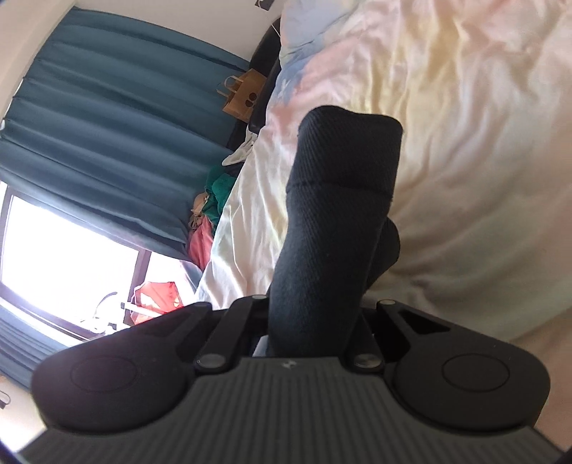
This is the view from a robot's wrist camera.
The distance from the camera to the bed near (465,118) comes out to 16.2cm.
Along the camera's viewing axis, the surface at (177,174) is 155.6cm out.
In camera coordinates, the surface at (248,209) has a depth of 56.2cm.
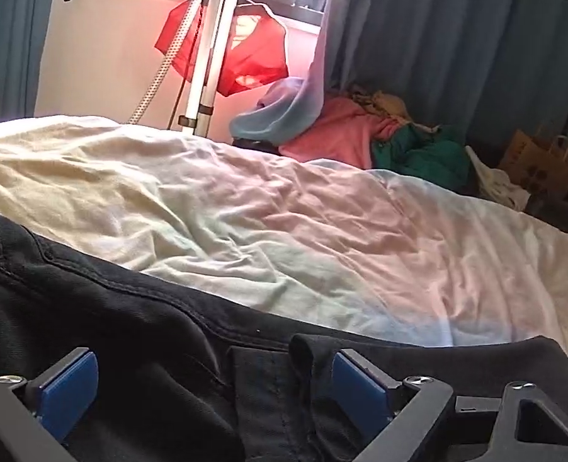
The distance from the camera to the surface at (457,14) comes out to 165.4cm.
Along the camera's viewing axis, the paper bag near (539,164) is 172.3cm out.
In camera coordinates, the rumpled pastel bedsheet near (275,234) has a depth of 54.7cm.
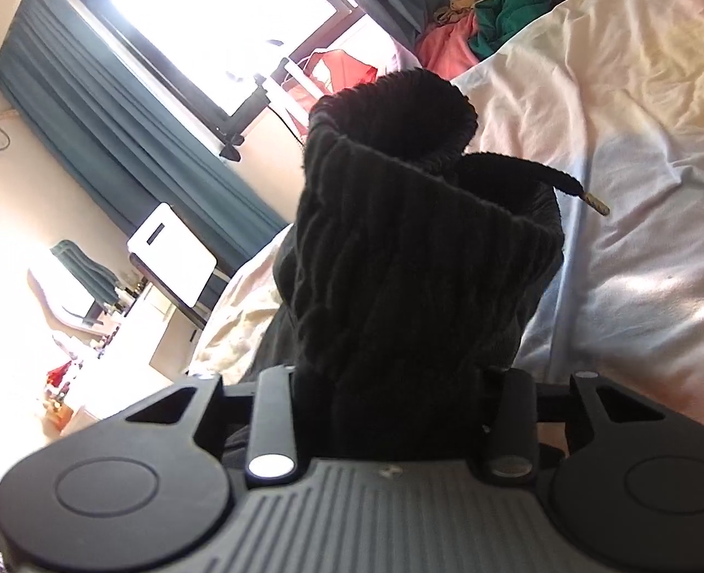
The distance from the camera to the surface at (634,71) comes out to 36.1cm.
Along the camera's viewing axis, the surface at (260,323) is 65.1cm out.
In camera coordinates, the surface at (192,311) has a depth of 152.8cm.
